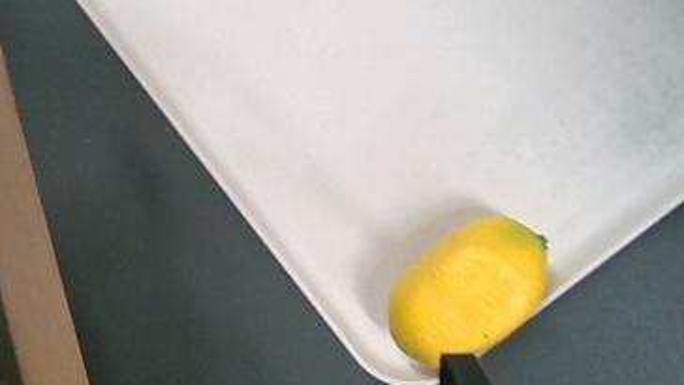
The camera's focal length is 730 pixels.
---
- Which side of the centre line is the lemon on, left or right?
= right
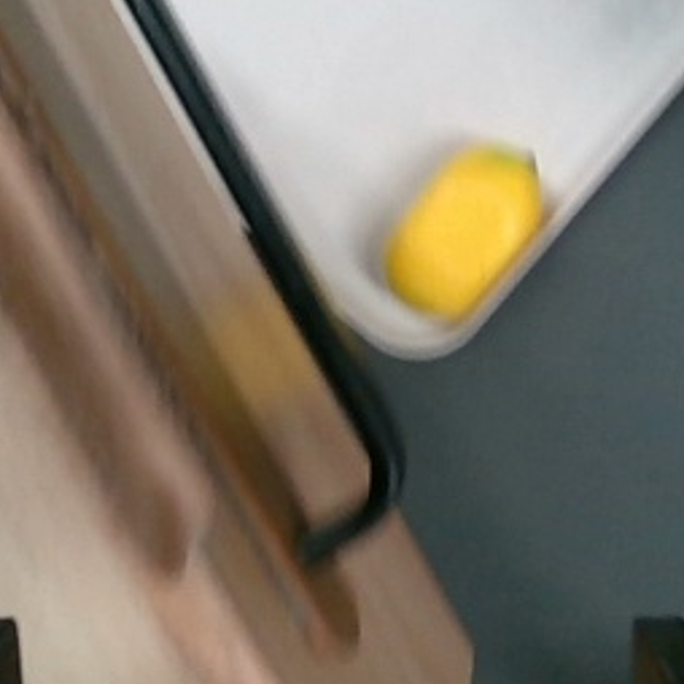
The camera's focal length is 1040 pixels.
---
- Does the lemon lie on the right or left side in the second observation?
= right
